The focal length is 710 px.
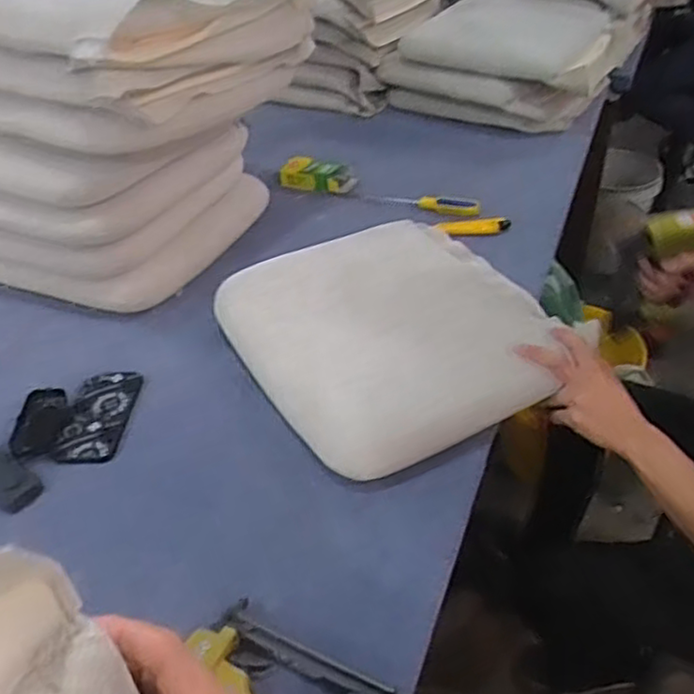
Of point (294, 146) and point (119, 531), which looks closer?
point (119, 531)

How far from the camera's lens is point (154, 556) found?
774 millimetres

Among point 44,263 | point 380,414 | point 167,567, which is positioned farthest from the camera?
point 44,263

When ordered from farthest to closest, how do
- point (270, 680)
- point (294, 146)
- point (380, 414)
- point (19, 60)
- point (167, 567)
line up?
1. point (294, 146)
2. point (19, 60)
3. point (380, 414)
4. point (167, 567)
5. point (270, 680)

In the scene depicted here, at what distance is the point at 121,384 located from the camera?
1.01 meters

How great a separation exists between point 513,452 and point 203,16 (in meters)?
1.04

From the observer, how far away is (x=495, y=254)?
1355 millimetres

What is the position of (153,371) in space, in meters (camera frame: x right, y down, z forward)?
(-0.284, 0.036, 1.032)

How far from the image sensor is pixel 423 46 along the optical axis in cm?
181.6

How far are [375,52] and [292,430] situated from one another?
1274 millimetres

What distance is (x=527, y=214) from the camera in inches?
50.54

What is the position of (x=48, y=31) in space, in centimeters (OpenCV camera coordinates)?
(-39.7, -42.0, 93.8)

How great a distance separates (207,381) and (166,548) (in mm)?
282

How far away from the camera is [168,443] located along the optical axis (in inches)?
35.85

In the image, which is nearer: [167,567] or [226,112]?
[167,567]

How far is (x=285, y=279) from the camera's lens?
1093 millimetres

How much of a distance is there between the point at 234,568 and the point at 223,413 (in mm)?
244

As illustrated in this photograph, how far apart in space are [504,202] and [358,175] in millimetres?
380

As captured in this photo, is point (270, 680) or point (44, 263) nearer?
point (270, 680)

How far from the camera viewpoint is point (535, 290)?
129.3cm

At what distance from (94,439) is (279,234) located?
601 millimetres

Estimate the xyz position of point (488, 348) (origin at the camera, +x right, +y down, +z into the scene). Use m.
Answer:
(0.197, 0.002, 0.982)

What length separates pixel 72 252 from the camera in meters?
1.14
